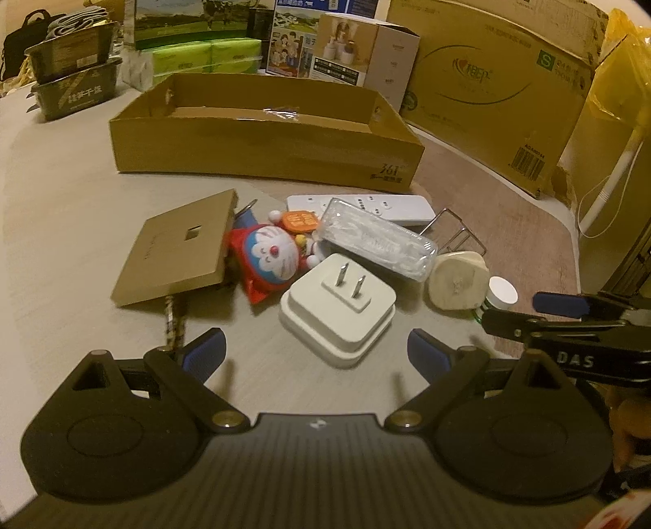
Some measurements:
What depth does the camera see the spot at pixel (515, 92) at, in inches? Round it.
Roughly 15 in from the viewpoint.

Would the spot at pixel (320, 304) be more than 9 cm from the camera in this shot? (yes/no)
yes

